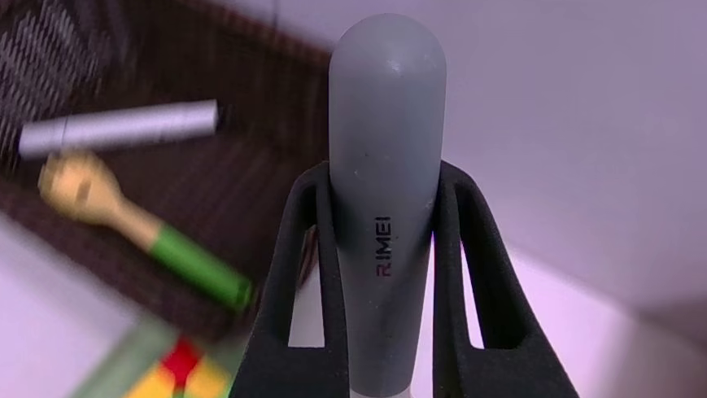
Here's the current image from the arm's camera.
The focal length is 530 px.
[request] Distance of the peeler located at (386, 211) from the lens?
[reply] 117 millimetres
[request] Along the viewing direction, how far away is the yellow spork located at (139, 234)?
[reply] 359 millimetres
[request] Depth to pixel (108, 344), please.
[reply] 330 millimetres
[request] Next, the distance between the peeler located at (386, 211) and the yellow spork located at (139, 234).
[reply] 289 millimetres
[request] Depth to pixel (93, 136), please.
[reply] 402 millimetres
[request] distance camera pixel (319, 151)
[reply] 395 millimetres
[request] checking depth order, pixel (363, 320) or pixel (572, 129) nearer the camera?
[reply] Pixel (363, 320)
